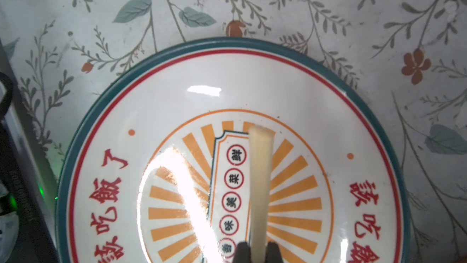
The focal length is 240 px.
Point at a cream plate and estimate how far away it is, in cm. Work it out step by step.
Position in the image: (153, 214)
Edges: (59, 189), (403, 189)
Size in pixels = 403 - 59 = 344 px
Actual size ≈ 19.8 cm
Distance from the camera = focal length · actual size / size in pixels = 240 · 19.8 / 344 = 13.8 cm
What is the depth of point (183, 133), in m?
0.150
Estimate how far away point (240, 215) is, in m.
0.152
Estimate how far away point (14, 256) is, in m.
0.151
